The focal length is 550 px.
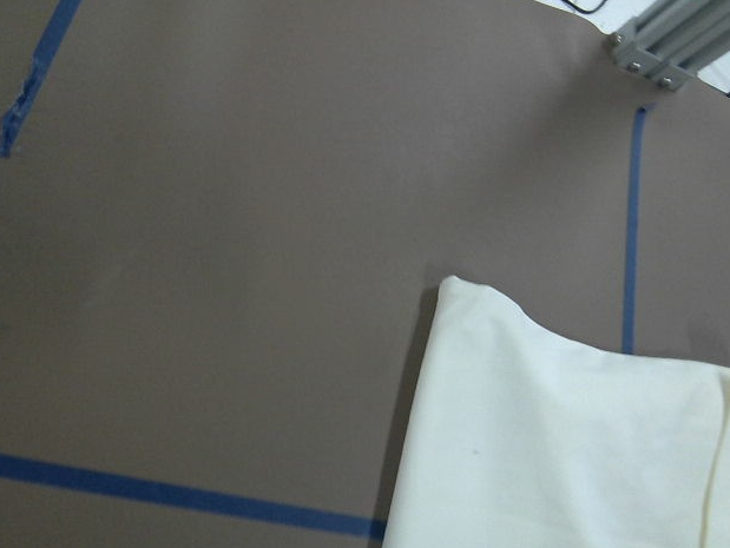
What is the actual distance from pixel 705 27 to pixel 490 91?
0.526 feet

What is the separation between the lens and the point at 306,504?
28.0 cm

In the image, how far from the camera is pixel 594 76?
434mm

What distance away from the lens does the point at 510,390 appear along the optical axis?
0.34 m

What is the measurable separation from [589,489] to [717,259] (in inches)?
8.65

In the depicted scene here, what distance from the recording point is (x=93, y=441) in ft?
0.84

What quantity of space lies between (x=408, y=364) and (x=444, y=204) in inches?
4.24

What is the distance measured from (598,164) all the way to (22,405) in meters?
0.40

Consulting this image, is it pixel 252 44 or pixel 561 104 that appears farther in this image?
pixel 561 104

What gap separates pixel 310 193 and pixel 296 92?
67mm

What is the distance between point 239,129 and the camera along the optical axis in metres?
0.32

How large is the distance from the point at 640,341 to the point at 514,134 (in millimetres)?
169

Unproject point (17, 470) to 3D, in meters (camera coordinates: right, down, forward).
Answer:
(-0.155, 0.088, 0.242)

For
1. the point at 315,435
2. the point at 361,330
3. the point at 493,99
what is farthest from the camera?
the point at 493,99

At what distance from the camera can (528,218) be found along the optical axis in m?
0.38

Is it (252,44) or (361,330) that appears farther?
(252,44)

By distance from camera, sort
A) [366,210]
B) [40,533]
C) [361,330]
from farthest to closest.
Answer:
[366,210]
[361,330]
[40,533]

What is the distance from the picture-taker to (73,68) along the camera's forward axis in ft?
0.97

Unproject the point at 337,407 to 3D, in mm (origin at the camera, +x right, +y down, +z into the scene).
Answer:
(-15, 72, 298)

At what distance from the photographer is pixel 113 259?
27.8 centimetres

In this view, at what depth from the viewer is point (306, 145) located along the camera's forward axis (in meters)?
0.33

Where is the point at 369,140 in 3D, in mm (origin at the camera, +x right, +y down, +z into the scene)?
(3, -85, 348)

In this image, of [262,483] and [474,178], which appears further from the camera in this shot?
[474,178]
